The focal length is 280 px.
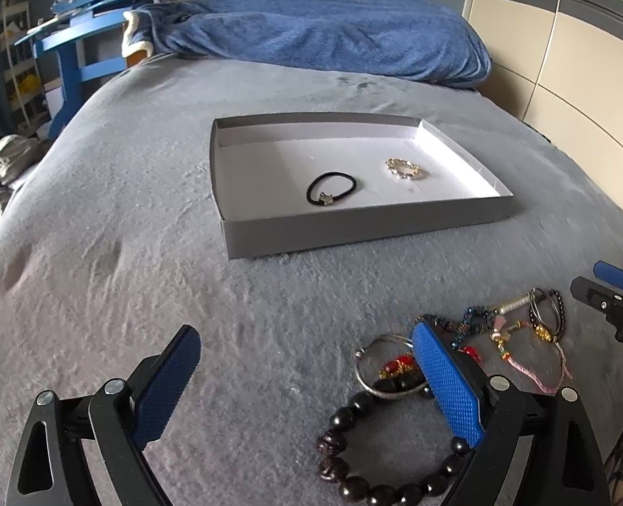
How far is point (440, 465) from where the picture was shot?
0.111 metres

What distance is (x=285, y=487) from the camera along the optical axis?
0.329ft

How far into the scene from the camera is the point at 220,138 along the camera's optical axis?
300 millimetres

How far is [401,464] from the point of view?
0.112 meters

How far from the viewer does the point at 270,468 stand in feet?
0.351

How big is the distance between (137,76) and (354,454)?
770 millimetres

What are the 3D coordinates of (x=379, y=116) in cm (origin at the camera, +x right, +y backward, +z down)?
(9.2, -34.6, -18.5)

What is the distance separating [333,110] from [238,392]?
0.454 metres

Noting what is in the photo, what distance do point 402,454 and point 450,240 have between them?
0.612 feet

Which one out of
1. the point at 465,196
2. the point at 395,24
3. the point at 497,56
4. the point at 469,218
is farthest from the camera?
the point at 497,56

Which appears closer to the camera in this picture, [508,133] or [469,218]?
[469,218]

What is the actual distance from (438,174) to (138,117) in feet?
1.511

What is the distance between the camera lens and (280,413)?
0.422 ft

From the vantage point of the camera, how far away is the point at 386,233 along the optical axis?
0.220m

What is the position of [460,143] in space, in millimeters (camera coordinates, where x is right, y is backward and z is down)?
(271, -434, -197)

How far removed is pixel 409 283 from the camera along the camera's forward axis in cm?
19.9

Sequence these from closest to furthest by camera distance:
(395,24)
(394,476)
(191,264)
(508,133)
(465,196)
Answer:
(394,476) < (191,264) < (465,196) < (508,133) < (395,24)

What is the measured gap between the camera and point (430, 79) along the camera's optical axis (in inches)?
32.89

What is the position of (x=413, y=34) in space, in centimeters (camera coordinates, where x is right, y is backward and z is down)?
(38.5, -77.4, -81.3)

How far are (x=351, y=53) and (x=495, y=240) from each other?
0.866 meters

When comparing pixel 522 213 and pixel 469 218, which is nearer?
pixel 469 218

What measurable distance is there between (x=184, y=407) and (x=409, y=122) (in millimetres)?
417

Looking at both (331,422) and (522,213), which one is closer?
(331,422)
